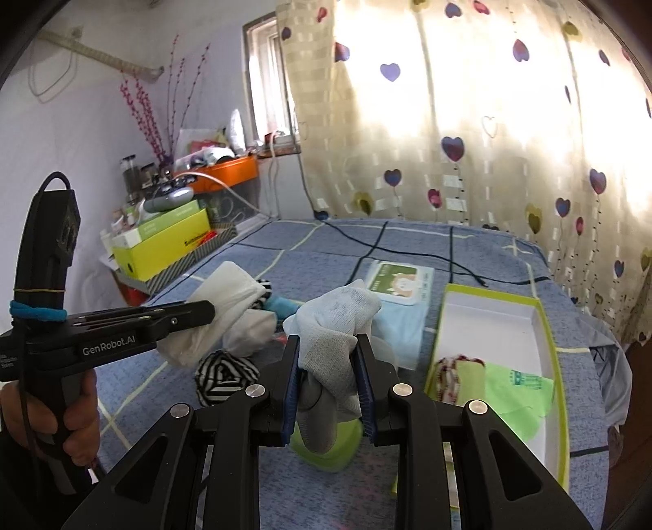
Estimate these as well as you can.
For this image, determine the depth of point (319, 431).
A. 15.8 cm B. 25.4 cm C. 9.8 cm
C
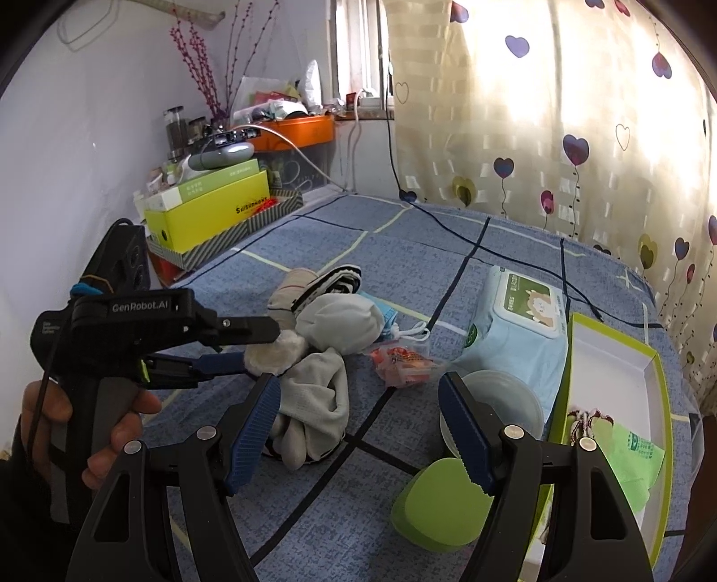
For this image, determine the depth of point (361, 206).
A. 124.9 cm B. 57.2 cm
B
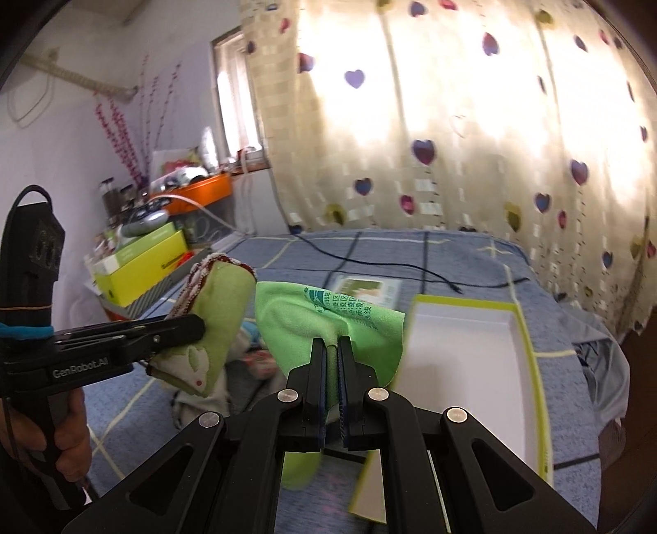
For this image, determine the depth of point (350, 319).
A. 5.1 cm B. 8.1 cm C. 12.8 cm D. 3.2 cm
C
